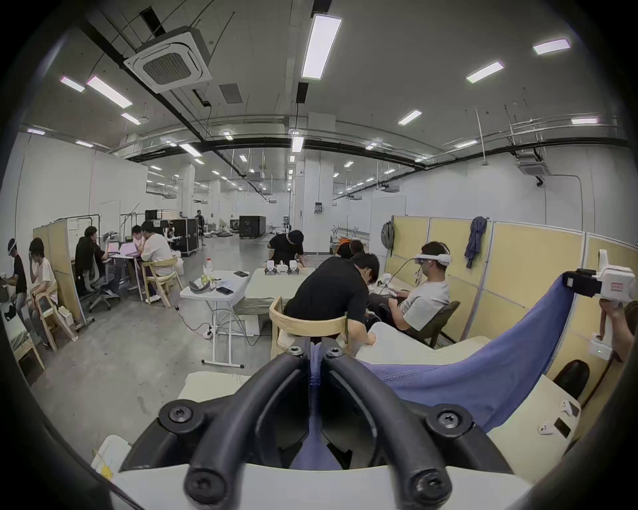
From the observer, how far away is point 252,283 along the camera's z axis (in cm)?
207.9

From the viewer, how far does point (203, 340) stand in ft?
5.27

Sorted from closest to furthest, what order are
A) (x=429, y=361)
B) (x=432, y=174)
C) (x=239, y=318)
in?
(x=429, y=361)
(x=239, y=318)
(x=432, y=174)

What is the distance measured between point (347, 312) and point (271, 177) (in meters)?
7.31

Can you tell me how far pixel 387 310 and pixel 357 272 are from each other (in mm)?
617

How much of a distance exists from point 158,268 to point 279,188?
6.26 metres

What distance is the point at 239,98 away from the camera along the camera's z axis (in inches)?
167.12

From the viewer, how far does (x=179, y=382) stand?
1009 millimetres

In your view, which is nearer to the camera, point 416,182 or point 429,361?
point 429,361

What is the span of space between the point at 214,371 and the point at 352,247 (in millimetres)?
2610

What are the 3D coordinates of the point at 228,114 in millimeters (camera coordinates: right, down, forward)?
(-3284, -5133, 5055)

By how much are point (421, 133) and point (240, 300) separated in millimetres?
8477

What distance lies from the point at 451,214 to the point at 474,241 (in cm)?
619.5

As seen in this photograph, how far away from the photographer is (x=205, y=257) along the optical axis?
17.697 feet

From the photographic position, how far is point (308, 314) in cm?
102.2

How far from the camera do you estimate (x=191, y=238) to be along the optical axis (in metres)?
5.42

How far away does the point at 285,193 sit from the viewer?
7.57m

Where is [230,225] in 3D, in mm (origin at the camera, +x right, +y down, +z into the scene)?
(-3791, -1323, 7472)

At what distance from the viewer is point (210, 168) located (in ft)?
21.27

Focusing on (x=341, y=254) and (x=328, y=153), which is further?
(x=328, y=153)

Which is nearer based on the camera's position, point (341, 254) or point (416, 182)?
point (341, 254)

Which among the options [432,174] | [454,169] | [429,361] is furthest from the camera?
[432,174]

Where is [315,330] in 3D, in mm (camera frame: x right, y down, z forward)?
(-22, 398, 955)
